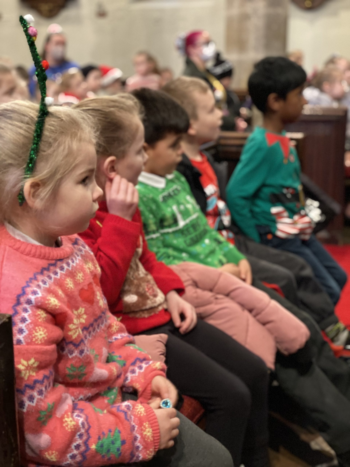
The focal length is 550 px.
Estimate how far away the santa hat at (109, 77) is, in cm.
659.4
